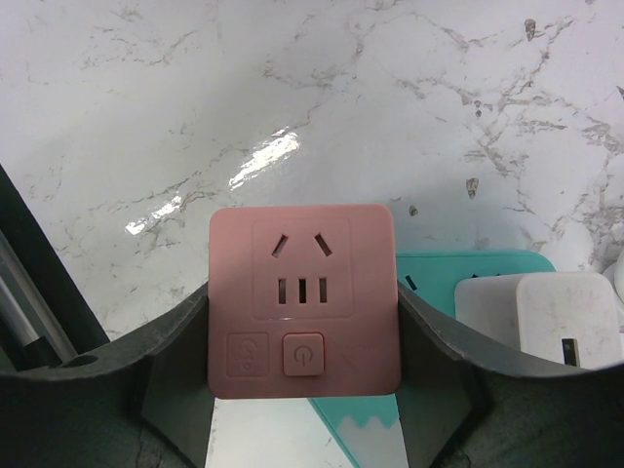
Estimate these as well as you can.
### If the pink square plug adapter at column 302, row 292 and the teal power strip at column 468, row 273 were accidentally swapped, on which side of the teal power strip at column 468, row 273 would the pink square plug adapter at column 302, row 292 then be, left or right?
A. right B. left
A. right

### Suppose the pink square plug adapter at column 302, row 292 gets packed so it sits right over the white charger at column 541, row 314. In the photo, does the pink square plug adapter at column 302, row 292 move left or right?
A. right B. left
A. right

### Would the teal power strip at column 468, row 273 get closer to the centre if the camera's view shifted right?
A. yes B. no
A. yes

### With fake shallow focus locked on the nearest part of the scene, which of the white charger at column 541, row 314 or the teal power strip at column 468, row 273 would look crisper?
A. the white charger B. the teal power strip
A. the white charger

